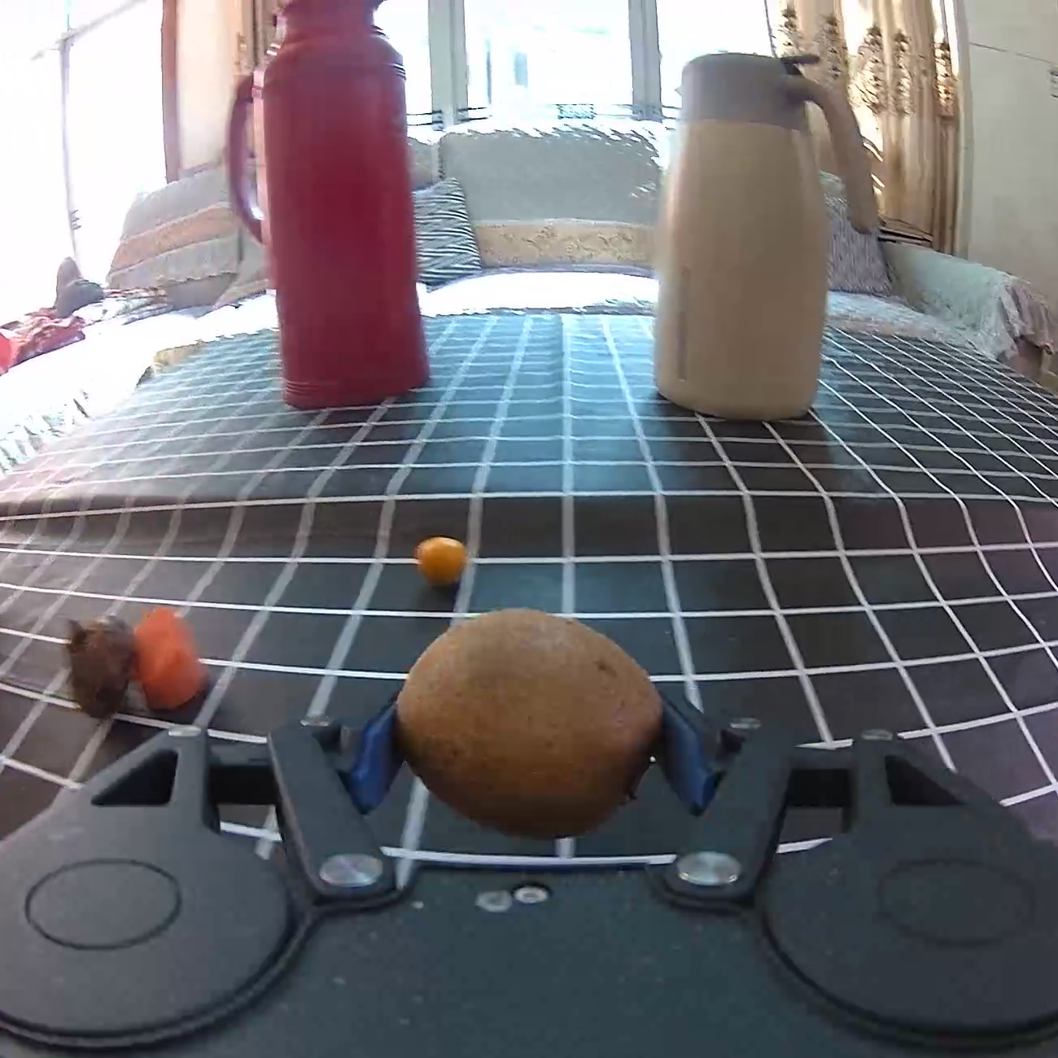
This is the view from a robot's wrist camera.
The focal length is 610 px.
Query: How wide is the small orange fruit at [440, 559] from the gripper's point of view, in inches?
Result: The true width of the small orange fruit at [440, 559] is 1.0 in.
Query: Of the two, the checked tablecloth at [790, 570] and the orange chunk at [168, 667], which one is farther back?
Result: Seen from the camera, of the checked tablecloth at [790, 570] and the orange chunk at [168, 667] the further one is the checked tablecloth.
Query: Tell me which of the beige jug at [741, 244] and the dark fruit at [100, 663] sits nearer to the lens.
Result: Between the beige jug at [741, 244] and the dark fruit at [100, 663], the one more in the foreground is the dark fruit.
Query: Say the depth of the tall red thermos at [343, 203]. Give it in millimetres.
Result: The range from the camera to the tall red thermos at [343, 203] is 380 mm.
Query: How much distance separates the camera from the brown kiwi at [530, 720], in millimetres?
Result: The range from the camera to the brown kiwi at [530, 720] is 101 mm.
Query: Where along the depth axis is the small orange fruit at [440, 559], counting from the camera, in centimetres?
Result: The small orange fruit at [440, 559] appears at a camera distance of 26.5 cm.
